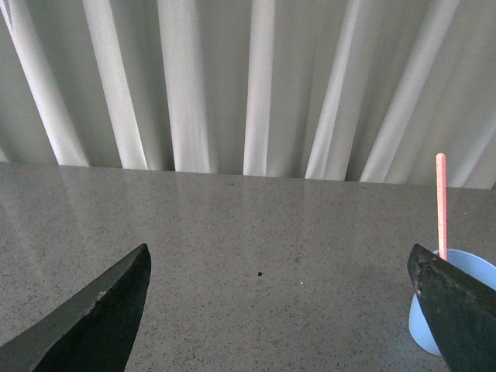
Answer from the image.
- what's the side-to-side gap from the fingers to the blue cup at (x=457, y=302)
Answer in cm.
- right by 4.5 cm
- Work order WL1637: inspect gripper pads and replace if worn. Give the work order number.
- The work order number is WL1637.
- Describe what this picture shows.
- Two dark gripper fingers reach over a speckled grey-brown surface with a light blue cup holding a pink stick at the right, in front of a pale pleated curtain.
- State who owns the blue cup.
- Can't tell from the photo.
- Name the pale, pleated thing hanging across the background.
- It is a curtain.
